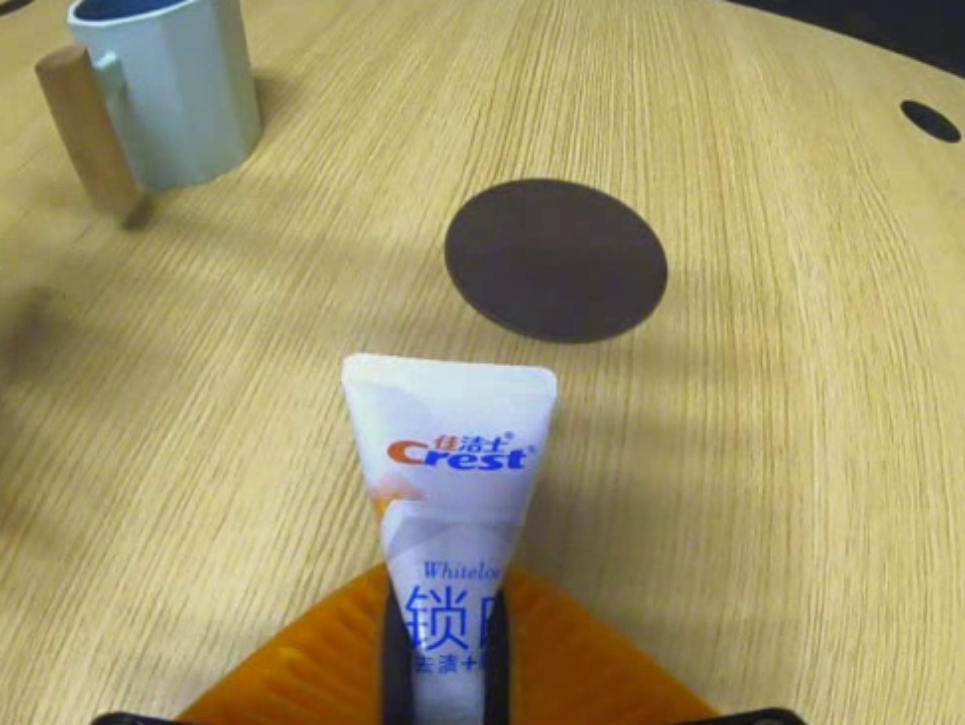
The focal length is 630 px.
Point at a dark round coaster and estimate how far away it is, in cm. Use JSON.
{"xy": [558, 263], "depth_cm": 24.2}
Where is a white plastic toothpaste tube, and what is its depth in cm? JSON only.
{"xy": [453, 418], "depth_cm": 13.1}
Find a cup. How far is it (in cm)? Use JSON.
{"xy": [153, 20], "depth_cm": 20.3}
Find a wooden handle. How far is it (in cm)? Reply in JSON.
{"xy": [64, 74], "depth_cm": 17.7}
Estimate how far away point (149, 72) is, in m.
0.219
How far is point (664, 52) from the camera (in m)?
0.375
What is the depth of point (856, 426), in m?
0.195
